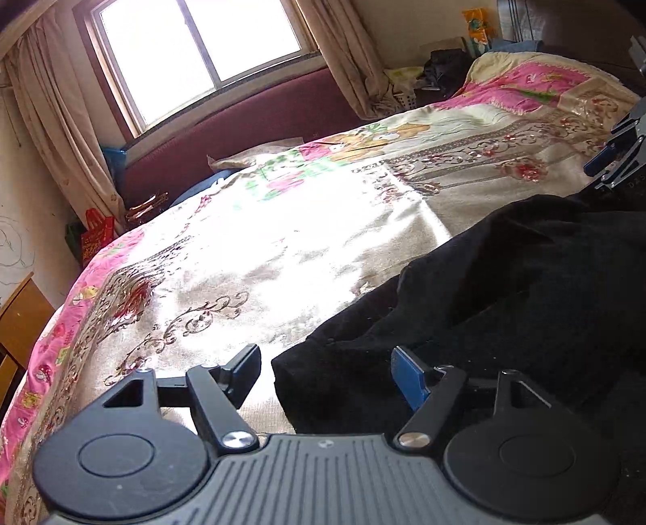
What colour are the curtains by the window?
Pinkish beige

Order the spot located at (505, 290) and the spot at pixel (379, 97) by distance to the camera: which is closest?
The spot located at (505, 290)

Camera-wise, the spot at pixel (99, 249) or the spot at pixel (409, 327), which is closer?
The spot at pixel (409, 327)

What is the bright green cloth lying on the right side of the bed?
The cloth there is black, not green.

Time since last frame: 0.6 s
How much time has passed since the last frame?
It has been 0.6 seconds since the last frame.

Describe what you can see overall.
A bed with a shiny, patterned cover fills most of the view, and a large piece of dark fabric lies on its right side. Behind it, daylight comes through a window with curtains on both sides. Parts of a gripper are visible along the bottom and at the right edge.

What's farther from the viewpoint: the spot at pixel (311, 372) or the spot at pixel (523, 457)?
The spot at pixel (311, 372)

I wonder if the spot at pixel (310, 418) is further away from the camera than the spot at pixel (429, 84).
No

